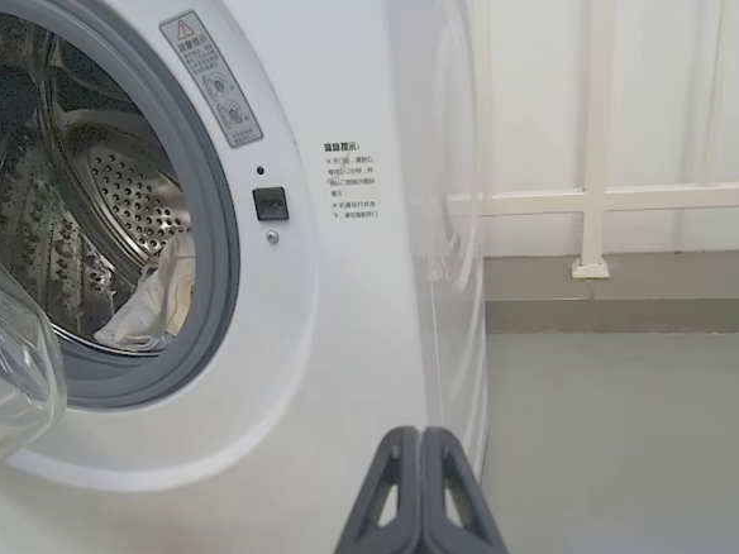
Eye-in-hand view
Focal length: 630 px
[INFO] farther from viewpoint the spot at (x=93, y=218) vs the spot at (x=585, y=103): spot at (x=585, y=103)
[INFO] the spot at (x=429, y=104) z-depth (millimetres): 422
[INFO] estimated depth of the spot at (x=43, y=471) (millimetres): 531
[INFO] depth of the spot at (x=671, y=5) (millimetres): 1018
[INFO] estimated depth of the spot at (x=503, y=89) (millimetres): 1109
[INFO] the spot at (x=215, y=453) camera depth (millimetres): 486
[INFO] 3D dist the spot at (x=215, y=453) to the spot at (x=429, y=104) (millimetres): 307
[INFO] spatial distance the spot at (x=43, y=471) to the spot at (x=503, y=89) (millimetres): 919
